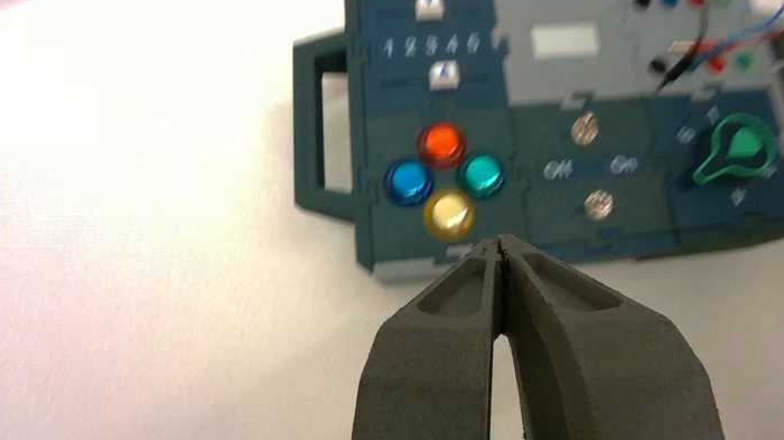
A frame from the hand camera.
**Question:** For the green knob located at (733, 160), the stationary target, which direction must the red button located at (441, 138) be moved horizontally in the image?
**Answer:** right

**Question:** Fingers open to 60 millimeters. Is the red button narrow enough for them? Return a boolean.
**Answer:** true

